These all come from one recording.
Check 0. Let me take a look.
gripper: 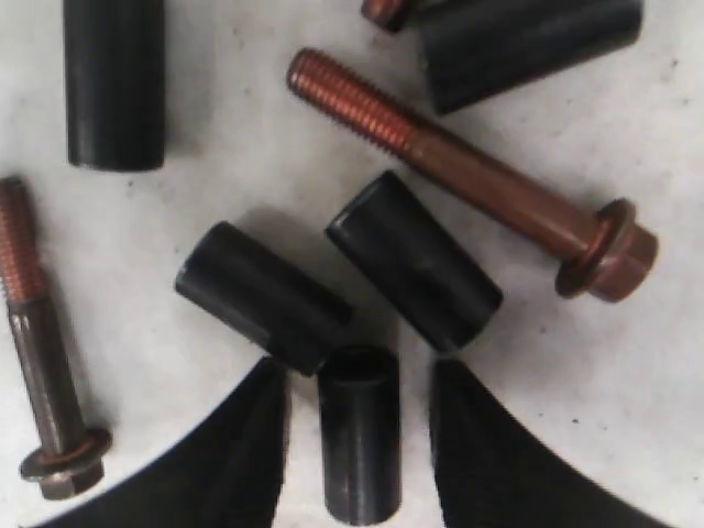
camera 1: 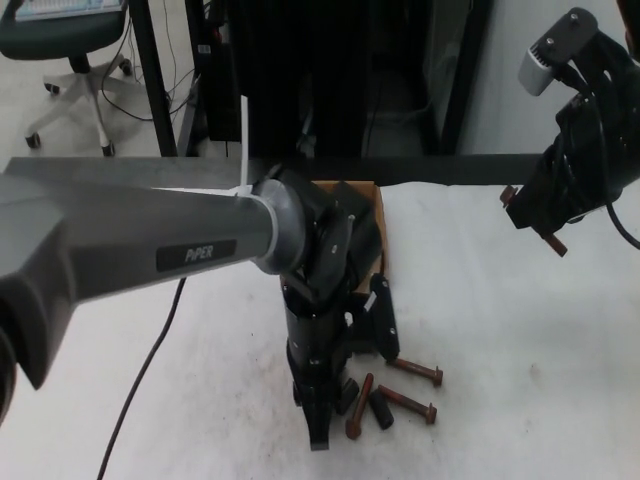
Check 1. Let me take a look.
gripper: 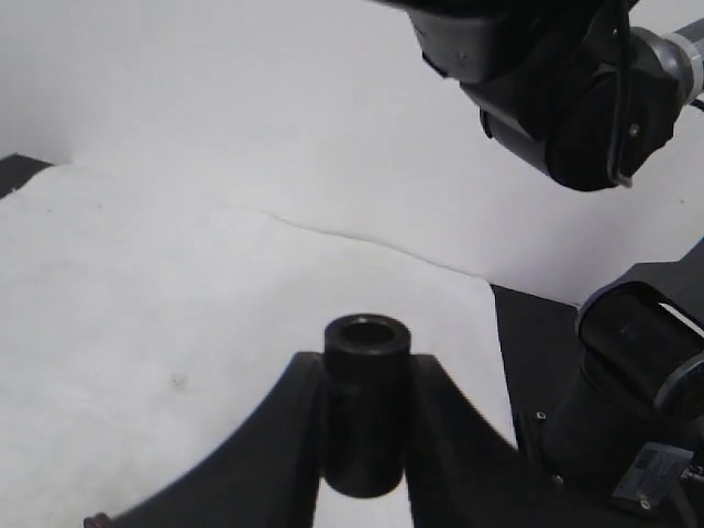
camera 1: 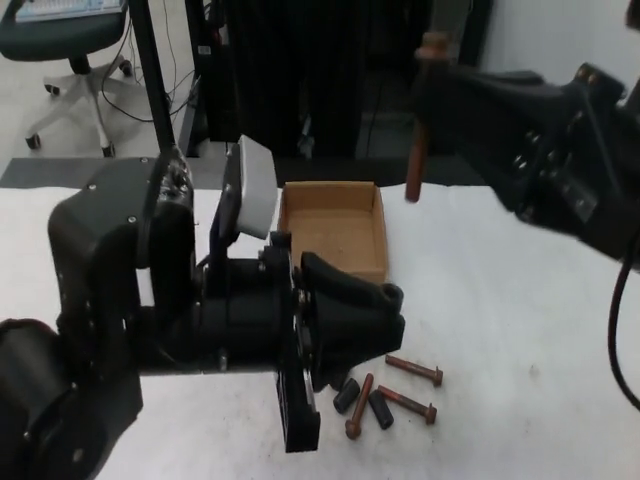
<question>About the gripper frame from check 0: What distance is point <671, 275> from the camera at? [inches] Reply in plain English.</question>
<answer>Seen from the camera, point <671, 275> lies at a depth of 4.3 inches.</answer>
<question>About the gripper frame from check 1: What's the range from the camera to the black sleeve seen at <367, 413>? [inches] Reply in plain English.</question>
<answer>The z-distance from the camera to the black sleeve seen at <367, 413> is 4.0 inches.</answer>
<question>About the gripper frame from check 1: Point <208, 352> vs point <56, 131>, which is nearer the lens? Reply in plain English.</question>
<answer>Of point <208, 352> and point <56, 131>, the camera is closer to point <208, 352>.</answer>
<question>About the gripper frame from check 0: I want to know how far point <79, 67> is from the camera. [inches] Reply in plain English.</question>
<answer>Looking through the camera, point <79, 67> is about 3.9 inches away.</answer>
